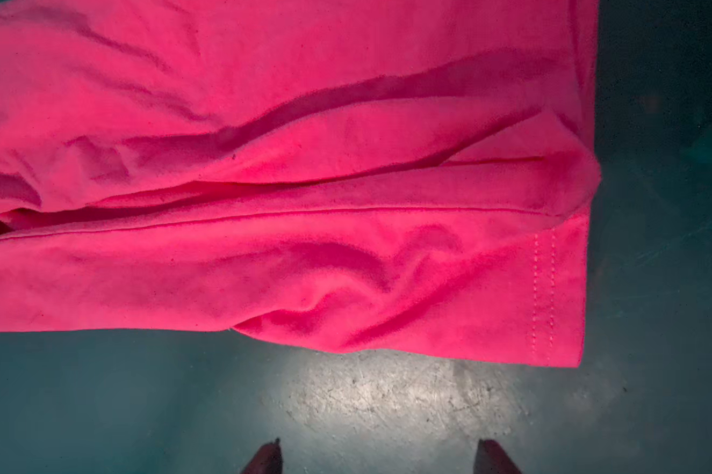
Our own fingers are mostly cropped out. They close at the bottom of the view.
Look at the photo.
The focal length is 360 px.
> my fingertips and the cloth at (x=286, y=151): how far apart? In meters, please. Answer in JSON.
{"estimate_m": 0.131}
